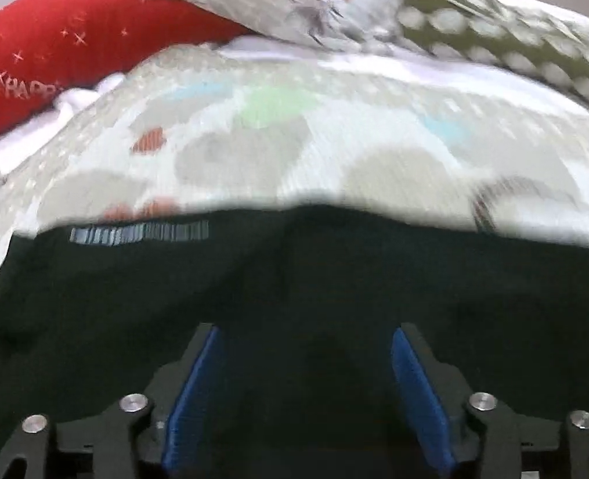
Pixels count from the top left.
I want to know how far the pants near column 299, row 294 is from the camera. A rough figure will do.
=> Around 19cm.
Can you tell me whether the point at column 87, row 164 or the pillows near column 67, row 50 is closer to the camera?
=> The point at column 87, row 164.
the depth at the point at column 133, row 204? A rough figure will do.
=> About 28cm.
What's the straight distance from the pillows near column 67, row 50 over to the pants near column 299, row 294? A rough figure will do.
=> 62cm or so.
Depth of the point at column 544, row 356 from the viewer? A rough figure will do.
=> 15cm, roughly.
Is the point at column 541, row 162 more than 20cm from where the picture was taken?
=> yes
